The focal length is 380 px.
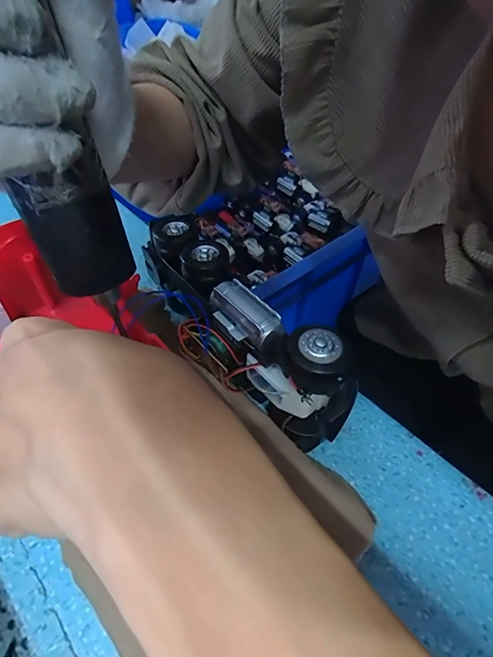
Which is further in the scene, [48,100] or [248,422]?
[248,422]

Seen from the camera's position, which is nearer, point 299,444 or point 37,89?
point 37,89

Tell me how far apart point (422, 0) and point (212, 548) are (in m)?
0.219

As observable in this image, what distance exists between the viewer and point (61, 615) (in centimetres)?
18.7

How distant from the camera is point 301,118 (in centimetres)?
21.5

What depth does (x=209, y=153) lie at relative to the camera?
0.294 meters

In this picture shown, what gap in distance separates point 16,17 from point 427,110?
191 millimetres

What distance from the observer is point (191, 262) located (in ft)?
0.855

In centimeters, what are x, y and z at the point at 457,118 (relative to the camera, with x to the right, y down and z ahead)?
(9.6, -9.5, 17.1)

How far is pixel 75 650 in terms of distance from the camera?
179mm

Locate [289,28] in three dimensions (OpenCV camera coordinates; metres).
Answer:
(0.021, -0.146, 0.183)

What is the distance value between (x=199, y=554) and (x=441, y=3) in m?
0.225

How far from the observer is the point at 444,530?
213 mm

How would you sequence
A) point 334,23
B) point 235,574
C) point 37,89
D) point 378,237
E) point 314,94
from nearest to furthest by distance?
1. point 235,574
2. point 37,89
3. point 334,23
4. point 314,94
5. point 378,237

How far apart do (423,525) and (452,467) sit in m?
0.043

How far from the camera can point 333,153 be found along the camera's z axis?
229mm

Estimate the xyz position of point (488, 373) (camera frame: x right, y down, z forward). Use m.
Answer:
(0.145, 0.027, 0.225)

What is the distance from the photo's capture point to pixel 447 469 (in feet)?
0.770

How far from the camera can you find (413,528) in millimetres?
214

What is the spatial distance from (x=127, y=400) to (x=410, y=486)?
201mm

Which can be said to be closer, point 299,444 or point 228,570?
point 228,570

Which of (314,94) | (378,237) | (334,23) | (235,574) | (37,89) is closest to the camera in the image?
(235,574)

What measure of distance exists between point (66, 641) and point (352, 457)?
179mm
